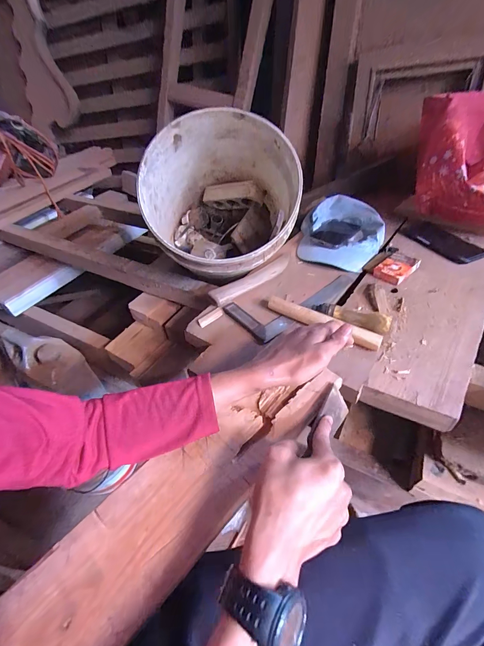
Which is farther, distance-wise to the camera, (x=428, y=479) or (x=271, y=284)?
(x=271, y=284)

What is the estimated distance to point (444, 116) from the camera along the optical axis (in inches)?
24.44

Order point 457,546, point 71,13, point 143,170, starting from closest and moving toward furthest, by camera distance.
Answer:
point 457,546 < point 143,170 < point 71,13

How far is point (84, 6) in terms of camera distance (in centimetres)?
136.3

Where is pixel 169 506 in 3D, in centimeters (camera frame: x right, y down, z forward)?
(-8.2, 20.3, 33.9)

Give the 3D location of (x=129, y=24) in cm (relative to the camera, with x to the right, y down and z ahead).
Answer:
(-54.2, -142.8, 138.9)

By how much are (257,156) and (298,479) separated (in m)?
0.59

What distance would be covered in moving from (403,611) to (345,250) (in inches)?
22.69

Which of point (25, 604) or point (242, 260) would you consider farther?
point (242, 260)

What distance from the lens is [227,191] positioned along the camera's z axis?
0.73 meters

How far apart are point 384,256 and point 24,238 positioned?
109.9 centimetres

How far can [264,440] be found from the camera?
0.38m

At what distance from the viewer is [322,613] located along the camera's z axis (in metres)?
0.31

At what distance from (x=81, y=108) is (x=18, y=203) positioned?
72.3 cm

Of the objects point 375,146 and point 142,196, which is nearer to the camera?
point 142,196

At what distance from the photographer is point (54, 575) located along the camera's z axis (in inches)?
12.03

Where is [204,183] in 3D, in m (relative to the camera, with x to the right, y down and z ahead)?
(-0.099, -0.366, 0.776)

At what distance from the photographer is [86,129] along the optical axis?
1503 mm

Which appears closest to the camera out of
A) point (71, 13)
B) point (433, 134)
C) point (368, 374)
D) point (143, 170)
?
point (368, 374)

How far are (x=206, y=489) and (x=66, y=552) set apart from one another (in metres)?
0.16

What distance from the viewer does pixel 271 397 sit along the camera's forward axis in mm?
430

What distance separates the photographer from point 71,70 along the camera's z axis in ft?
4.76

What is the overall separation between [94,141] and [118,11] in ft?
1.91
